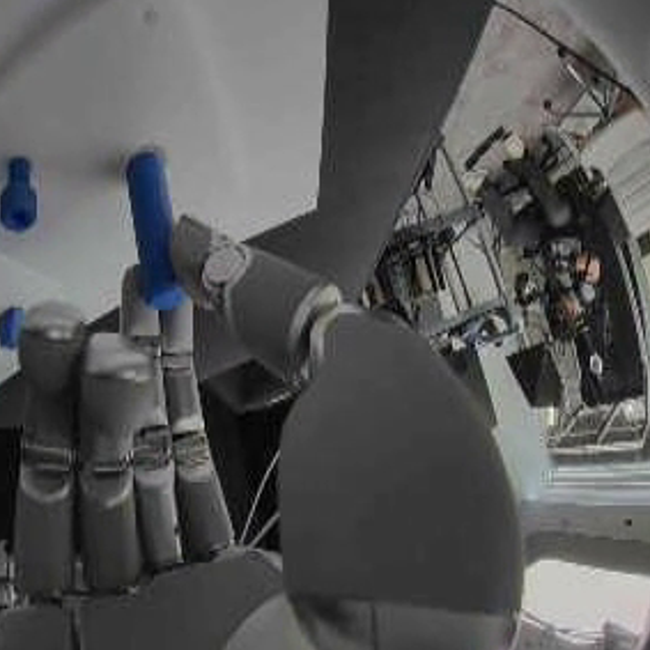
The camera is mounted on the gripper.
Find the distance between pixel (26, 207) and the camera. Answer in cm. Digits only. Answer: 6.6
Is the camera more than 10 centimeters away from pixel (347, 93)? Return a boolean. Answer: true
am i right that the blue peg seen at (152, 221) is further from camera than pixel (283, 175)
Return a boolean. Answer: false
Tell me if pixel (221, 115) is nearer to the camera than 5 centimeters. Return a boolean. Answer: false
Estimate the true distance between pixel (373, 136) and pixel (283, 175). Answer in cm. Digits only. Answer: 6.0
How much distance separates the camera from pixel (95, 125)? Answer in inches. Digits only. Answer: 3.2
